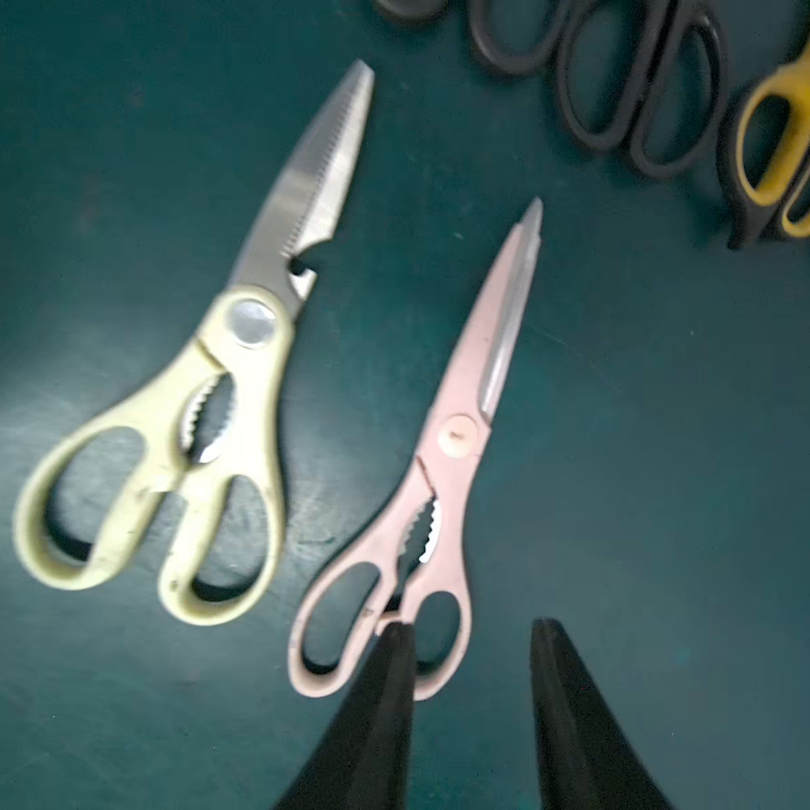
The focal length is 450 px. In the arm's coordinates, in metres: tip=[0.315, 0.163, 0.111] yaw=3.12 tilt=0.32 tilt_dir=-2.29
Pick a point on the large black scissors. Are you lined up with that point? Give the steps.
Large black scissors: at (657, 60)
Where the gripper would land: (403, 482)
Offset right in the picture ≈ 0.094 m
Offset up in the picture ≈ 0.148 m
Picture right, in the arm's axes = (cos(yaw), sin(yaw)) = (cos(3.12), sin(3.12)) = (-1.000, 0.022)
Picture up, in the arm's axes = (-sin(yaw), cos(yaw)) = (-0.022, -1.000)
Move = offset right × picture right + offset up × picture up = 0.094 × (-1.000, 0.022) + 0.148 × (-0.022, -1.000) = (-0.097, -0.146) m
New position = tip + move = (0.315, 0.163) + (-0.097, -0.146) = (0.218, 0.017) m
Distance to move = √((-0.097)² + (-0.146)²) = 0.175 m
Lined up (within 0.02 m)? 0.175 ≥ 0.02, so no
